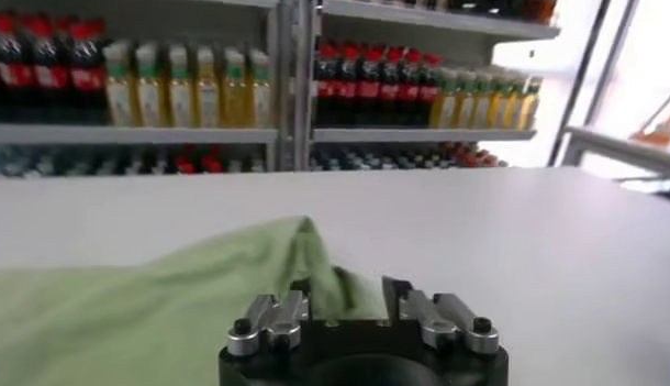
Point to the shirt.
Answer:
[142, 309]

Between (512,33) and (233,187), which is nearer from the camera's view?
(233,187)

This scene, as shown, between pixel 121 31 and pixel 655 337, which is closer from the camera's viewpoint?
pixel 655 337

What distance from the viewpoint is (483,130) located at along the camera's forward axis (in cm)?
128.8

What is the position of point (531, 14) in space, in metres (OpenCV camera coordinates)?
(0.676, -0.613, 1.245)

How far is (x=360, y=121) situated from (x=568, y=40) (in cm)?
166.7

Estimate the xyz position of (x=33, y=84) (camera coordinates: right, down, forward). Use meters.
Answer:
(-0.720, -0.259, 0.848)

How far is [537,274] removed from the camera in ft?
1.26

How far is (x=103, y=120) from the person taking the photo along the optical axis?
93.4 centimetres

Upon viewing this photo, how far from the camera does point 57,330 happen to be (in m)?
0.23

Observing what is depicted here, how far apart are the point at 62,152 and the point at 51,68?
0.34 metres

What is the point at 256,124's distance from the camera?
3.436 feet

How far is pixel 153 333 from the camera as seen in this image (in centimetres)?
24.4

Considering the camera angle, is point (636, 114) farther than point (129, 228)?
Yes

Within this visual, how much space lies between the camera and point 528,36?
123.6 centimetres

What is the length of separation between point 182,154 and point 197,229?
805 millimetres

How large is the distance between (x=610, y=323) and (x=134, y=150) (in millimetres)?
1282

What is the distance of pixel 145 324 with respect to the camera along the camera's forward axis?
249 millimetres
